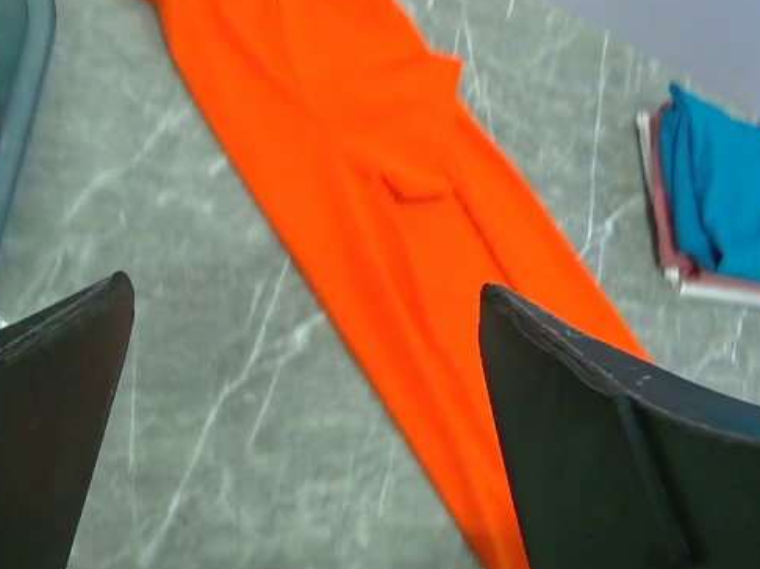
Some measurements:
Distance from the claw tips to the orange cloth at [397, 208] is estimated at 348 mm.
